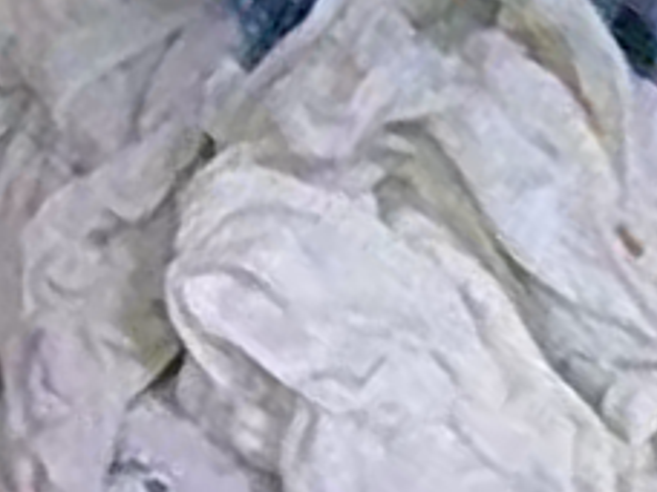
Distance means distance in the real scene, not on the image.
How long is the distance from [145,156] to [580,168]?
0.432 ft

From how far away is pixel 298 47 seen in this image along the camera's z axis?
2.038 feet

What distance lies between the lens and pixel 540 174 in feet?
1.92

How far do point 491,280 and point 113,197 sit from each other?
0.380ft

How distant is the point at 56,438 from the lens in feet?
1.87

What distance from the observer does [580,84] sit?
600 mm

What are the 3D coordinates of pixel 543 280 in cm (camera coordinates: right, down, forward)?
(6.4, 1.0, 58.6)

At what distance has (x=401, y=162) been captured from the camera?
2.002ft

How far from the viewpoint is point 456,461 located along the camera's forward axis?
1.899ft

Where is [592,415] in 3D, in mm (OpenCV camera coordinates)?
(80, 52, 592)

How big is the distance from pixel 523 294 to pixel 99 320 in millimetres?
127

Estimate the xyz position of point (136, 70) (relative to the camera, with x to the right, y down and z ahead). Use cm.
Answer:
(-6.0, -5.6, 63.7)

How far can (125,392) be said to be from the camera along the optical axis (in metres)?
0.59

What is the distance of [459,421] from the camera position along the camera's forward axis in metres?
0.58

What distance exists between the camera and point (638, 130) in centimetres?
62.7

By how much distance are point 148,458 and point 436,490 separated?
0.283 feet

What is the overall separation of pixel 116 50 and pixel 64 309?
4.08 inches

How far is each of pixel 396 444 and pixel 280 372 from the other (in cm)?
4.3
